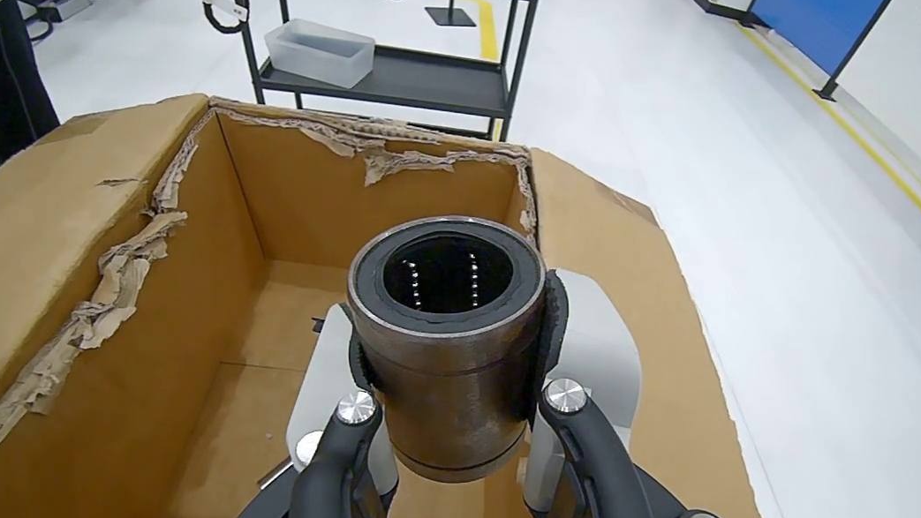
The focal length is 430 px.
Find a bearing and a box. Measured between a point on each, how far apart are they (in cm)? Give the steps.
Bearing: pixel (443, 390), depth ≈ 10.0 cm
Box: pixel (105, 370), depth ≈ 21.0 cm
Gap in the image plane ≈ 18.4 cm
Depth gap = 21.0 - 10.0 = 11.0 cm
Distance = √(gap in the image plane² + depth gap²) = √(18.4² + 11.0²) = 21.4 cm
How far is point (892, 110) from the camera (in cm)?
250.3
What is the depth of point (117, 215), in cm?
21.6
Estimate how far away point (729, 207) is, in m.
1.81
